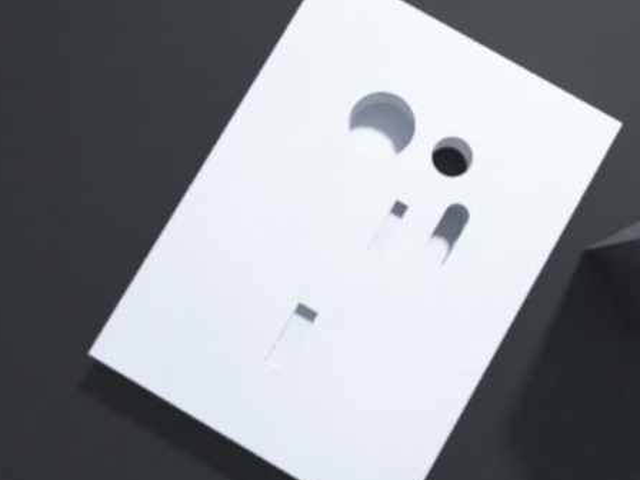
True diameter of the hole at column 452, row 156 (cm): 1.9
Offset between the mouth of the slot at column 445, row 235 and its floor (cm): 1.5
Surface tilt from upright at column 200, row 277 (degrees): 90
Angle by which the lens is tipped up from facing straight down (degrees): 8
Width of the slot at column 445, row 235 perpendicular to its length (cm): 1.1
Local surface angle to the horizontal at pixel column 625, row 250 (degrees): 90
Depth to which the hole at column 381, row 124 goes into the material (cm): 1.5
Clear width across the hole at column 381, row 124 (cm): 3.1
